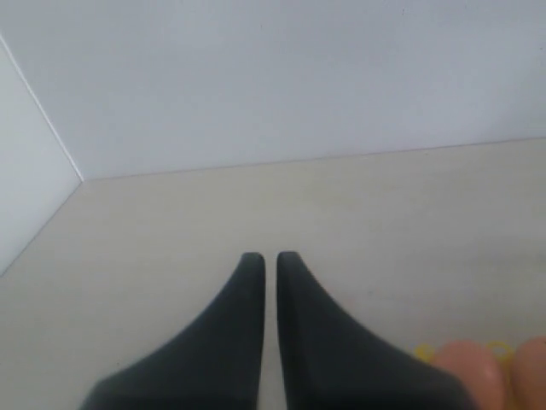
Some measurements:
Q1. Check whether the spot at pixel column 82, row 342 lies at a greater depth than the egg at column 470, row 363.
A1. Yes.

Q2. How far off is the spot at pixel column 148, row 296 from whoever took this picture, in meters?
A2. 0.441 meters.

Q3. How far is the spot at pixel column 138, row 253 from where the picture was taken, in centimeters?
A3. 50.4 centimeters.

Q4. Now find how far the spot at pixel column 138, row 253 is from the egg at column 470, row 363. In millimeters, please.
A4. 375 millimeters.

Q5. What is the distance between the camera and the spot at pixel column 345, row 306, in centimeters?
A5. 37.4 centimeters.

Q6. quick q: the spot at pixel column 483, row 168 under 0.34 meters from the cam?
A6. No.

